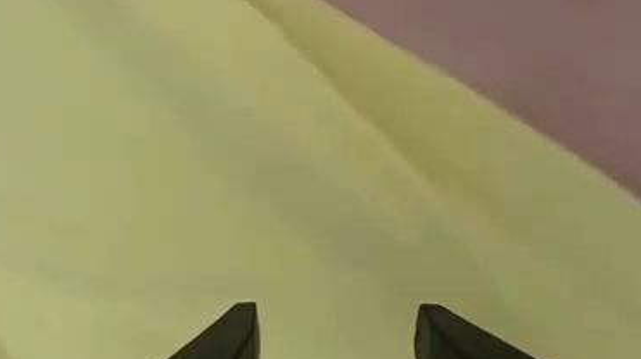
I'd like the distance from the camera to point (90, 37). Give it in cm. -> Its depth is about 16.5 cm.
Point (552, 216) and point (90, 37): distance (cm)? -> It comes to 13.7 cm.
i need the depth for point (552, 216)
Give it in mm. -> 139 mm, roughly.
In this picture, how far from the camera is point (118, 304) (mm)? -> Roughly 169 mm from the viewpoint.
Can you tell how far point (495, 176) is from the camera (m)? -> Depth: 0.141 m.
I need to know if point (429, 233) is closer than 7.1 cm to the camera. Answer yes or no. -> No.
